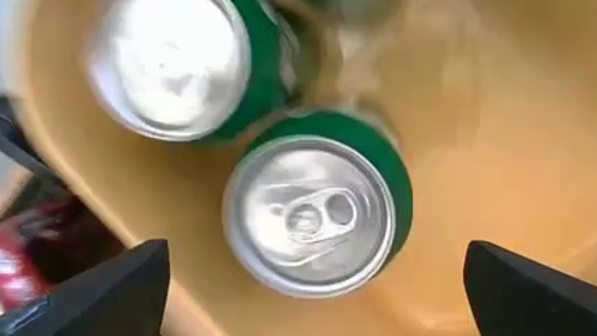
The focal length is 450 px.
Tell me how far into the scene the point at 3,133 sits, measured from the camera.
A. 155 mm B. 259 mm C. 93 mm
B. 259 mm
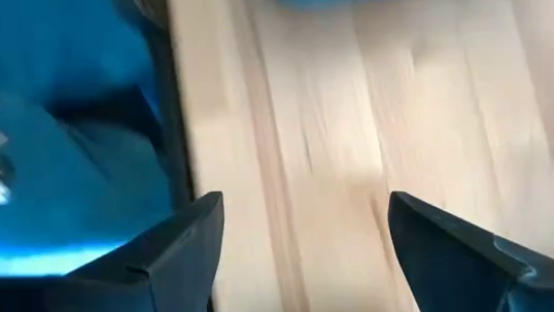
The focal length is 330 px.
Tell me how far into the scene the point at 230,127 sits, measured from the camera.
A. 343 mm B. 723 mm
A. 343 mm
